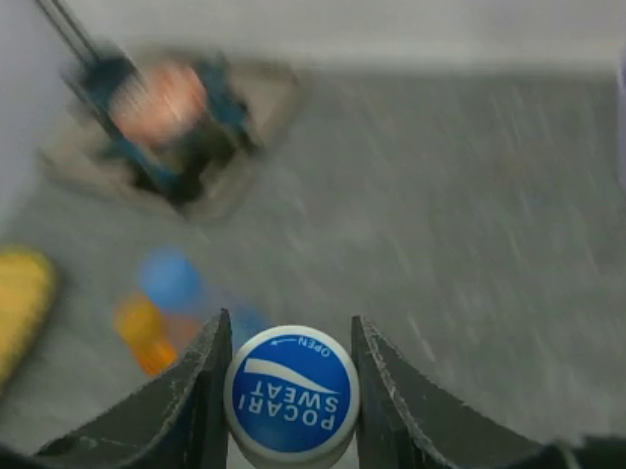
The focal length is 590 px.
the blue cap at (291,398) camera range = 10.3 cm
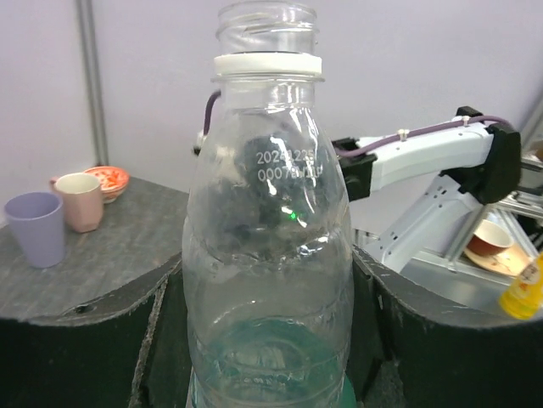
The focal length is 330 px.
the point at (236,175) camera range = 8.8 cm
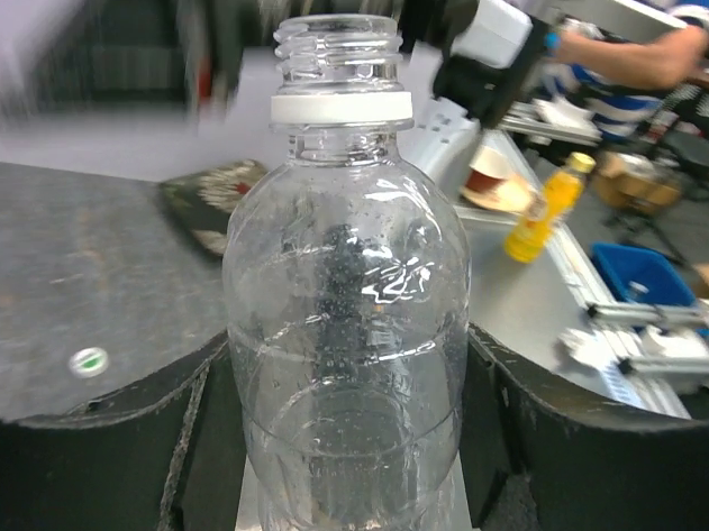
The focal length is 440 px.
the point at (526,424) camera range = 7.9 cm
